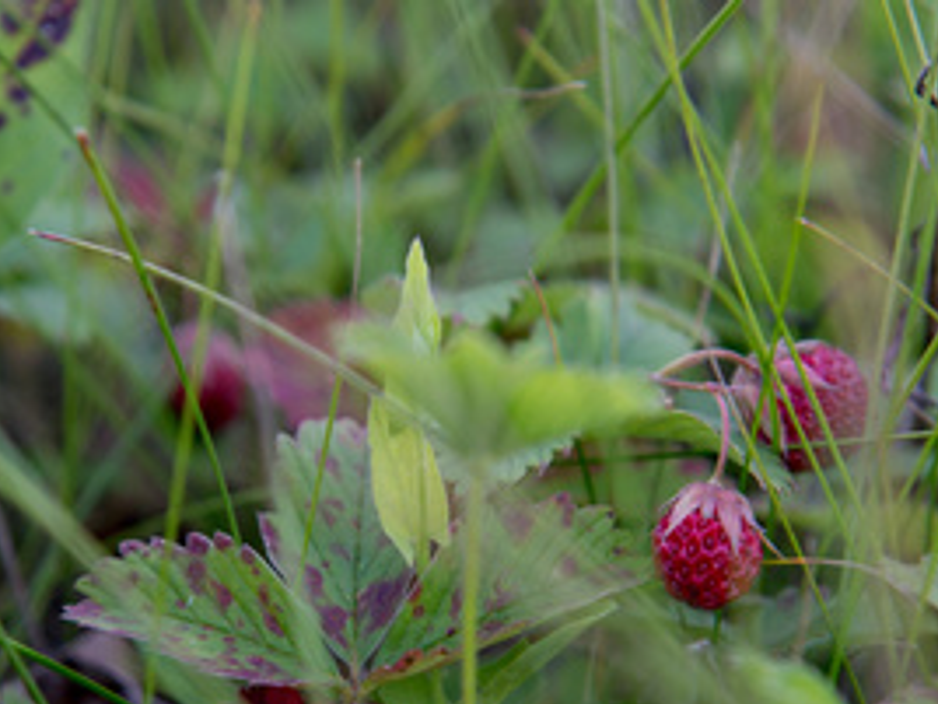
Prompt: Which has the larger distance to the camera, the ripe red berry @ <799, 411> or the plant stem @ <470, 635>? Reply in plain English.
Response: Between the plant stem @ <470, 635> and the ripe red berry @ <799, 411>, the one that lies farther from the camera is the ripe red berry.

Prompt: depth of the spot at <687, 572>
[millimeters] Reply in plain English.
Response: In this image, the depth of the spot at <687, 572> is roughly 193mm.

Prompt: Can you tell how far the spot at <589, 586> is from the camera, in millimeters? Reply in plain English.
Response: In camera coordinates, the spot at <589, 586> has a depth of 191mm.

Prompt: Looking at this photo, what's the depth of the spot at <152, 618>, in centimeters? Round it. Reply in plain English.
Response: The spot at <152, 618> sits 19cm from the camera.

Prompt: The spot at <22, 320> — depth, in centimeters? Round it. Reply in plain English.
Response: Relative to the camera, the spot at <22, 320> sits at a depth of 28cm.

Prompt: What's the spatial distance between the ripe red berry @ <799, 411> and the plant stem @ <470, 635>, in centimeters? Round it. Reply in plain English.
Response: The vector from the ripe red berry @ <799, 411> to the plant stem @ <470, 635> has a length of 6cm.

